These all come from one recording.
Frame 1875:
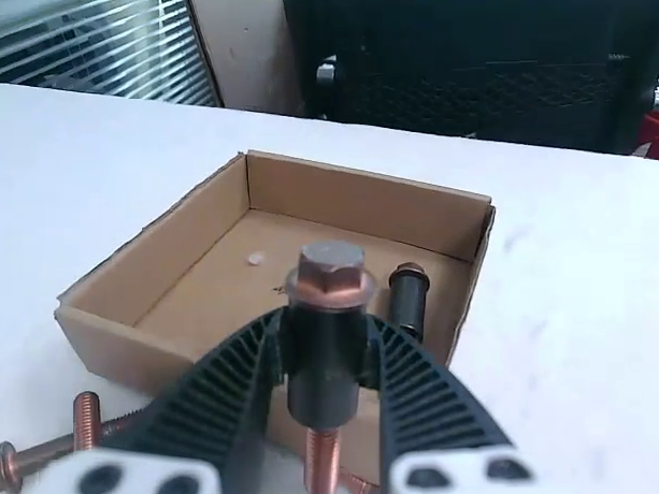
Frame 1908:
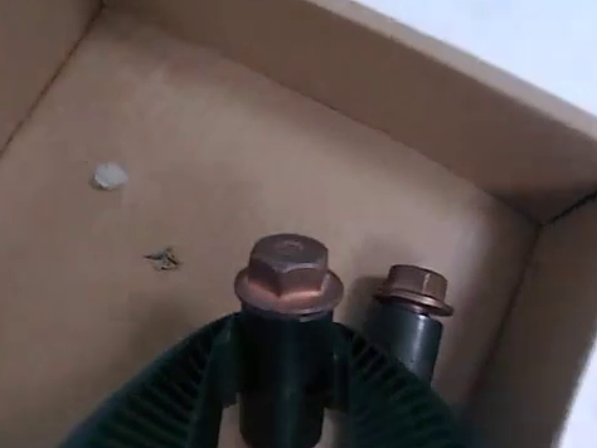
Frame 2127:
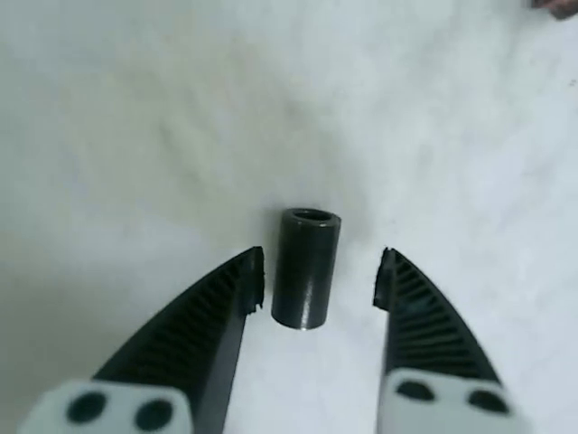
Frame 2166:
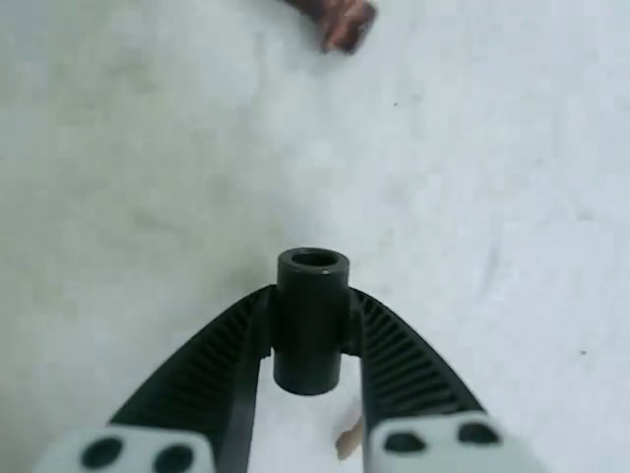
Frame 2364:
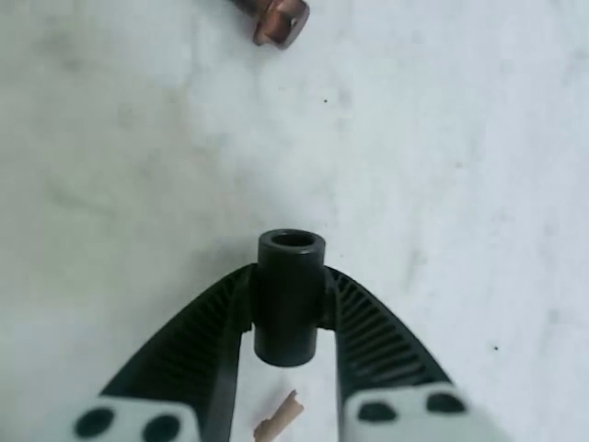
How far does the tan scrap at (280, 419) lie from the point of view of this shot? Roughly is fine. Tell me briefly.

It's 139 mm away.

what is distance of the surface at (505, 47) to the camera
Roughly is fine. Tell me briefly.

Roughly 151 mm.

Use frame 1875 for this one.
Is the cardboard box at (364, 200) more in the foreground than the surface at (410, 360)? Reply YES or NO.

NO

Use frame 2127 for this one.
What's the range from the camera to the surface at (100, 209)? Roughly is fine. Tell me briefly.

About 132 mm from the camera.

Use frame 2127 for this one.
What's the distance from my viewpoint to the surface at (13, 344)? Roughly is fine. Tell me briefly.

Maybe 140 mm.

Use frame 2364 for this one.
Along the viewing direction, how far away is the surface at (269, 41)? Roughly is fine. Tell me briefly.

It's roughly 130 mm from the lens.

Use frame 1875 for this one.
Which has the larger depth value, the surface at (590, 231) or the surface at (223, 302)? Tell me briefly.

The surface at (590, 231), by depth.

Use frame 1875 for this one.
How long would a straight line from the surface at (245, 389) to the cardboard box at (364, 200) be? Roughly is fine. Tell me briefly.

About 200 mm, straight-line.

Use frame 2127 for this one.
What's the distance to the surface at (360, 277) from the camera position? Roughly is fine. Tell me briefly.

Looks like 140 mm.

